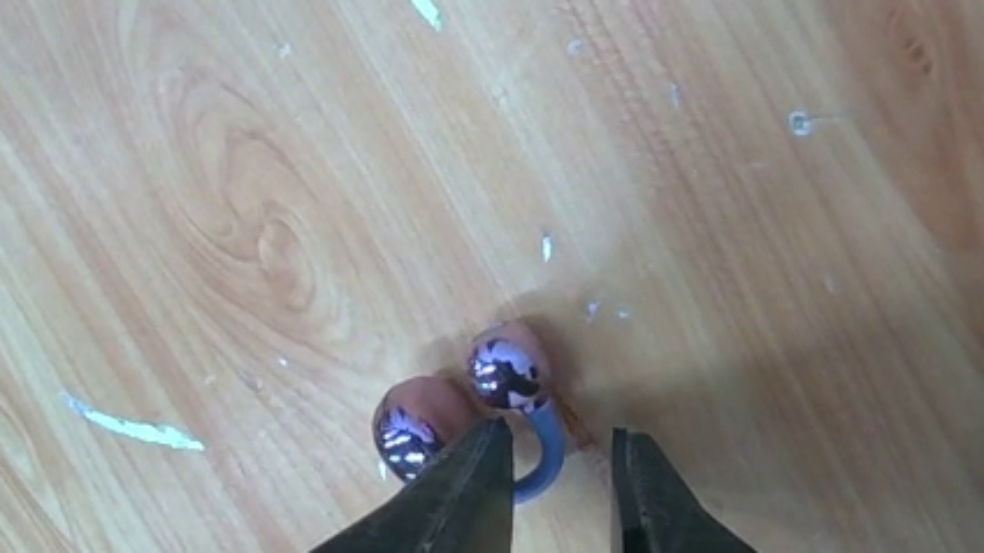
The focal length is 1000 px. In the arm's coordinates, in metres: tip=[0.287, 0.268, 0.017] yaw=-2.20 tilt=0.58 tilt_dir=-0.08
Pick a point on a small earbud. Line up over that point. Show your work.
Small earbud: pixel (425, 414)
Going straight down, the gripper lands at: (564, 438)
Gap right in the image ≈ -0.020 m
Gap up in the image ≈ 0.004 m
Image right, in the arm's axes = (cos(yaw), sin(yaw)) = (cos(-2.20), sin(-2.20)) = (-0.589, -0.808)
Image up, in the arm's axes = (-sin(yaw), cos(yaw)) = (0.808, -0.589)
Move = gap right * image right + gap up * image up = -0.020 * (-0.589, -0.808) + 0.004 * (0.808, -0.589) = (0.015, 0.014) m
Target = tip + move = (0.287, 0.268) + (0.015, 0.014) = (0.302, 0.282) m
Length of the move = sqrt(0.015^2 + 0.014^2) = 0.021 m
Lined up before the move (within 0.02 m)? 0.021 >= 0.02, so no
